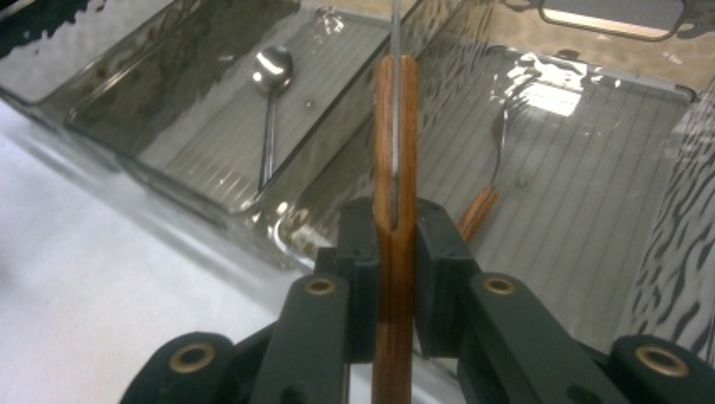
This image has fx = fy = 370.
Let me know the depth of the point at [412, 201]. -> roughly 94 millimeters
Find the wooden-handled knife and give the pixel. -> [397, 169]
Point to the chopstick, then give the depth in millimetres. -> chopstick not found
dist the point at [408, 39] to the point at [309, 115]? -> roughly 112 millimeters
